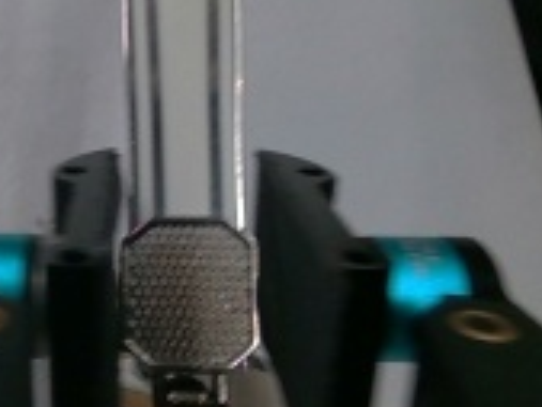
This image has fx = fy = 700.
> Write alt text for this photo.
A metallic object with a textured, cut-corner end and a long striped section sits between two black gripper fingers.
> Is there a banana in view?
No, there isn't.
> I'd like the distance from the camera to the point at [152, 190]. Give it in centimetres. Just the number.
8.3
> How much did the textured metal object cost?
I can't tell its price from the photo.
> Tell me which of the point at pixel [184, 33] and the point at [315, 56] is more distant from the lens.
point at [315, 56]
